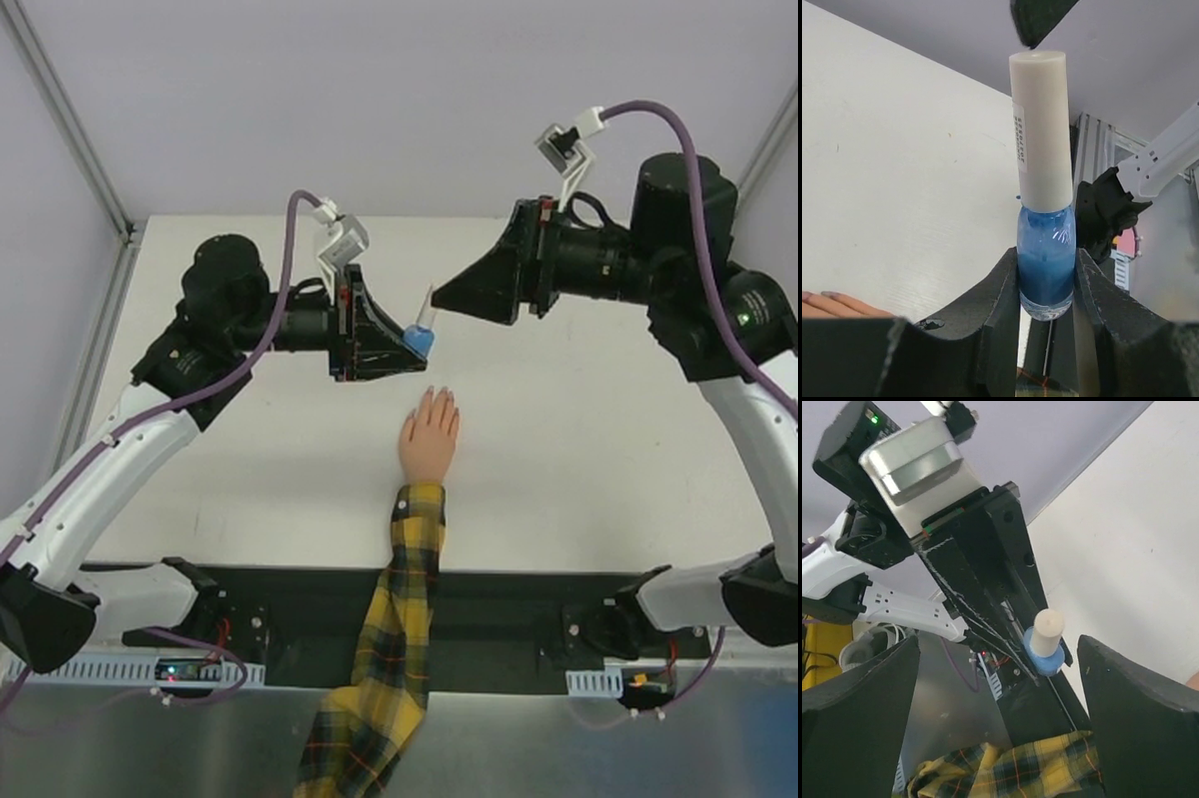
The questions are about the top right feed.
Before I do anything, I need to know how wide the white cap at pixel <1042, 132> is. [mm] Approx. 15 millimeters.
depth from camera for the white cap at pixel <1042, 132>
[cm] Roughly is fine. Approx. 10 centimeters.
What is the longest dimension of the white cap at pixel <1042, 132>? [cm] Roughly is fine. Approx. 5 centimeters.
